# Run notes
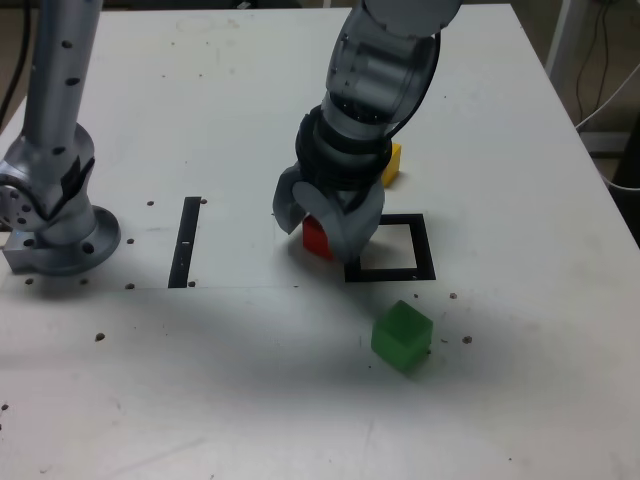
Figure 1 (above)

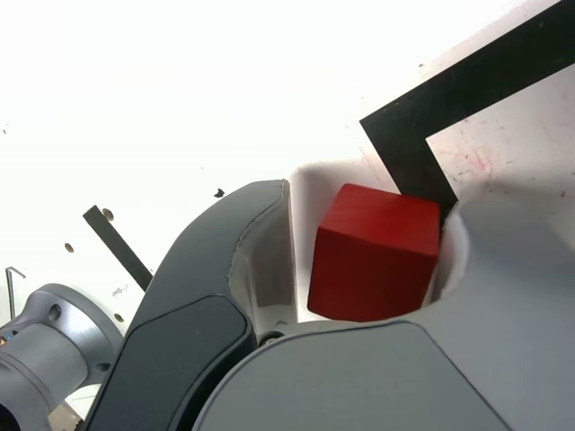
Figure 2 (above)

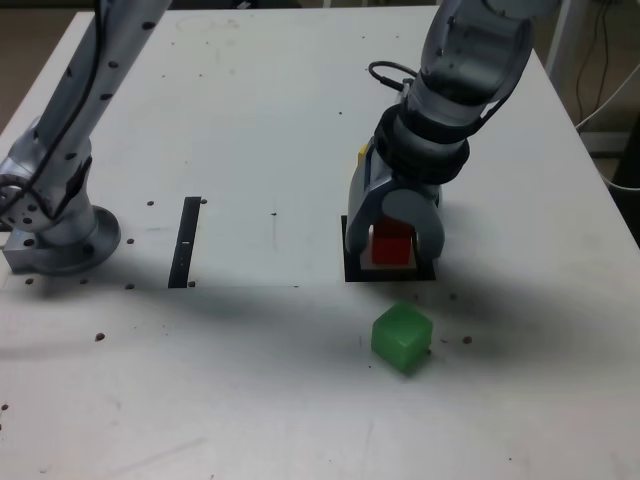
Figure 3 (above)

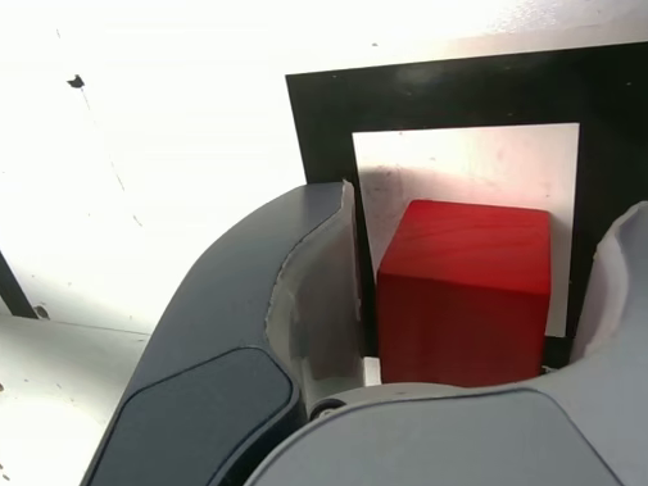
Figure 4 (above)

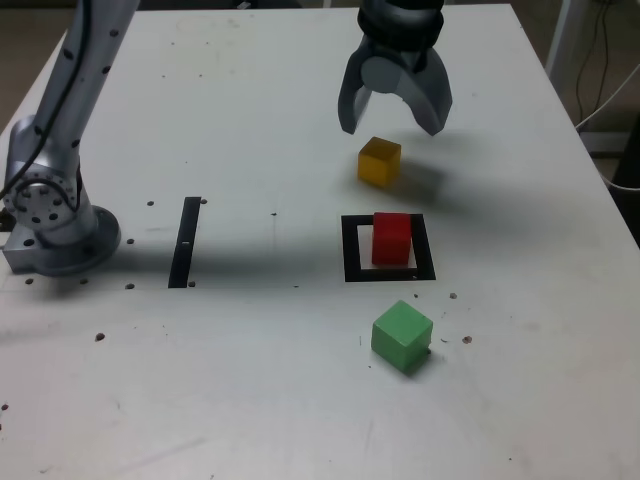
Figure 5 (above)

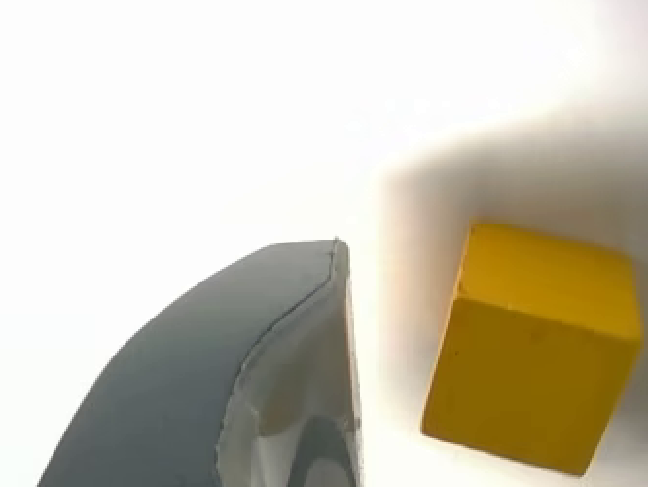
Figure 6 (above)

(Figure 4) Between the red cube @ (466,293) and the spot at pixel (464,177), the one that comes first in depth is the red cube @ (466,293).
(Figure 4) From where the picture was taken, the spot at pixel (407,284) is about 12.0 cm away.
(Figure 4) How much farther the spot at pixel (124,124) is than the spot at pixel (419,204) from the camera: 3.0 cm.
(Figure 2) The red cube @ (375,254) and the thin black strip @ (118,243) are 18.5 cm apart.
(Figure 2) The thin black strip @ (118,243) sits 23.3 cm from the camera.
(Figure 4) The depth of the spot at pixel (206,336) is 8.0 cm.
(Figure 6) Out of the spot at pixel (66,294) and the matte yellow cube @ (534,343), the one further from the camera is the spot at pixel (66,294).
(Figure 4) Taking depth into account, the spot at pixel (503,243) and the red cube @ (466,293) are 2.0 cm apart.
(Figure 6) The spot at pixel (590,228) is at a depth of 18.8 cm.
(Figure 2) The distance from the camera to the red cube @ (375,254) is 11.3 cm.
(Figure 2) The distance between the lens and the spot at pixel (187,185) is 18.6 cm.
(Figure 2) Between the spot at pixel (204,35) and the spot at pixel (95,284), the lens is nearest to the spot at pixel (204,35).
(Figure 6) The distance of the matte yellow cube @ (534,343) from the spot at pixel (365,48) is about 7.9 cm.
